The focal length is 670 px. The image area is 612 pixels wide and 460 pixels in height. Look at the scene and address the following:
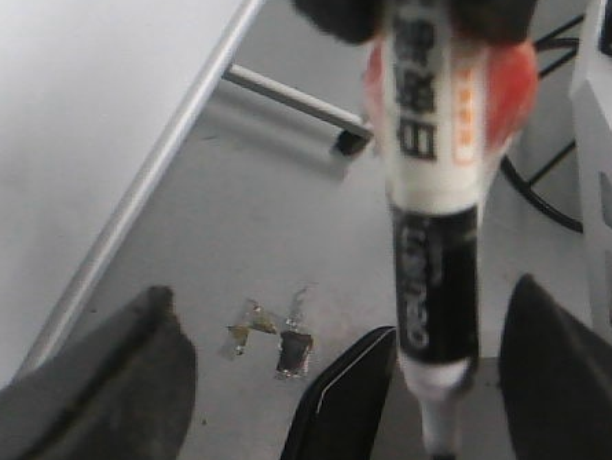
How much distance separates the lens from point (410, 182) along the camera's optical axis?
95 millimetres

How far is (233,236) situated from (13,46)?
35.22 inches

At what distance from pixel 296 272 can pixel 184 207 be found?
232mm

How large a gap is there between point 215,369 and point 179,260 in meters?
0.199

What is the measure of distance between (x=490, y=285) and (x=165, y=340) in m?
1.223

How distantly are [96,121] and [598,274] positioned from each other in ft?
1.278

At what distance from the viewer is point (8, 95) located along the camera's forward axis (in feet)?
1.098

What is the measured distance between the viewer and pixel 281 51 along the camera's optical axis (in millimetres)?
1399

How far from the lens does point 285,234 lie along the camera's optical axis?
123.6cm

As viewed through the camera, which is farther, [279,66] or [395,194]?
[279,66]

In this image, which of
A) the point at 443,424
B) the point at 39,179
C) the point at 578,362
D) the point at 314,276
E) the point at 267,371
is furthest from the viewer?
the point at 314,276

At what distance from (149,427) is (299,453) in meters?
0.916

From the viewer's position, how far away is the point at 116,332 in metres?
0.103

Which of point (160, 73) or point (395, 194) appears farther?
point (160, 73)

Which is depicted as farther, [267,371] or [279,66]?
[279,66]

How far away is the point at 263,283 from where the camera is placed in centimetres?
118.8

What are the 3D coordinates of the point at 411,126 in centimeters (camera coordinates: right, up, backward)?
(1.5, 1.4, -9.1)

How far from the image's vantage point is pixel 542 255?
1.312m

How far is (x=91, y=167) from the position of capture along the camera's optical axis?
39.0 centimetres

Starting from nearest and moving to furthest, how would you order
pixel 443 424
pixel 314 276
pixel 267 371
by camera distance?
pixel 443 424, pixel 267 371, pixel 314 276

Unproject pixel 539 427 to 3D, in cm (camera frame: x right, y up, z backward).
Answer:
(3.6, -3.0, -10.5)

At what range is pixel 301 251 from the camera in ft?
4.031

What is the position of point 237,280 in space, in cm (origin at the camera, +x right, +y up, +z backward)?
(-11.8, -8.6, -118.2)
